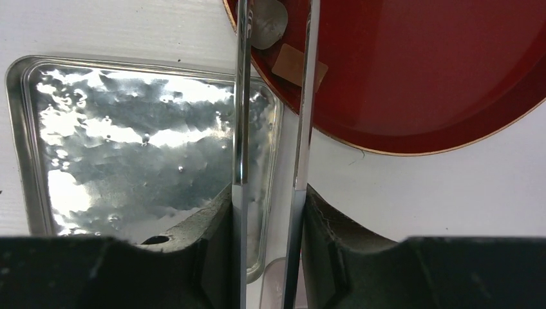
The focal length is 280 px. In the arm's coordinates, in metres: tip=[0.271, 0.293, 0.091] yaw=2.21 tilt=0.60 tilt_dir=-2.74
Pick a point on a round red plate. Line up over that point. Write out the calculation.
Round red plate: at (434, 77)
Spot straight below the gripper: (253, 147)
Gap right in the image ~ 0.149 m
Gap up in the image ~ 0.053 m
Image right, in the arm's axes = (cos(yaw), sin(yaw)) = (cos(2.21), sin(2.21)) = (-0.597, 0.803)
Image up, in the arm's axes = (-sin(yaw), cos(yaw)) = (-0.803, -0.597)
Move = gap right * image right + gap up * image up = 0.149 * (-0.597, 0.803) + 0.053 * (-0.803, -0.597) = (-0.132, 0.088) m
Goal = tip + move = (0.271, 0.293) + (-0.132, 0.088) = (0.139, 0.381) m
Distance to move = sqrt((-0.132)**2 + 0.088**2) = 0.159 m
Already lined up (within 0.02 m)? 0.159 >= 0.02, so no
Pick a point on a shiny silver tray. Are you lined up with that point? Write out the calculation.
Shiny silver tray: at (122, 125)
Spot straight below the gripper: (253, 147)
Gap right in the image ~ -0.098 m
Gap up in the image ~ 0.021 m
Image right, in the arm's axes = (cos(yaw), sin(yaw)) = (cos(2.21), sin(2.21)) = (-0.597, 0.803)
Image up, in the arm's axes = (-sin(yaw), cos(yaw)) = (-0.803, -0.597)
Move = gap right * image right + gap up * image up = -0.098 * (-0.597, 0.803) + 0.021 * (-0.803, -0.597) = (0.042, -0.091) m
Goal = tip + move = (0.271, 0.293) + (0.042, -0.091) = (0.313, 0.202) m
Distance to move = sqrt(0.042**2 + (-0.091)**2) = 0.100 m
Lined up (within 0.02 m)? 0.100 >= 0.02, so no
